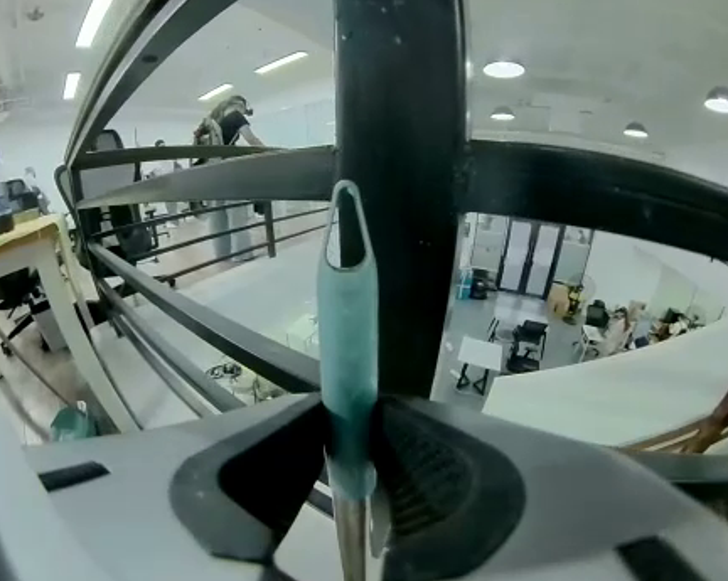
front-most of the black railing post @ <393, 53>, point <299, 182>: black railing post @ <393, 53>
estimated depth of point <273, 430> (m): 0.07
estimated depth of point <327, 322> (m): 0.09
est. distance the black railing post @ <393, 53> to point <385, 367> (m): 0.15
camera-to-point <196, 378> distance (m): 0.42
